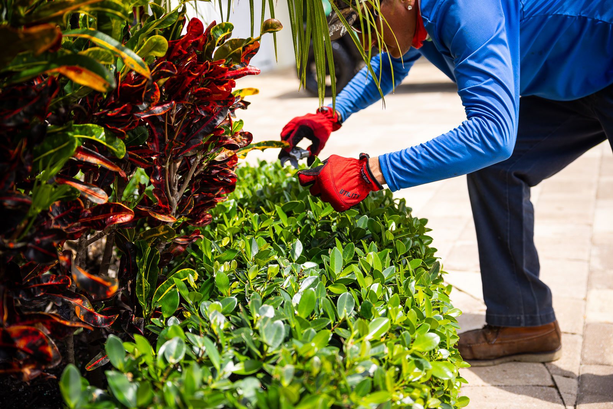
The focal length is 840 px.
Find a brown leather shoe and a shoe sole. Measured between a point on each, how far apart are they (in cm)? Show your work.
Brown leather shoe: at (510, 344), depth ≈ 231.2 cm
Shoe sole: at (519, 358), depth ≈ 233.5 cm
Difference across the image ≈ 5.4 cm
Depth difference = 233.5 - 231.2 = 2.3 cm
Distance = √(difference across the image² + depth difference²) = √(5.4² + 2.3²) = 5.9 cm
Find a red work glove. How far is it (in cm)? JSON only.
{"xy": [341, 181], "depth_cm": 179.2}
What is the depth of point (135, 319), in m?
1.608
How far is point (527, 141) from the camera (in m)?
2.241
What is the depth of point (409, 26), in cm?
195.7
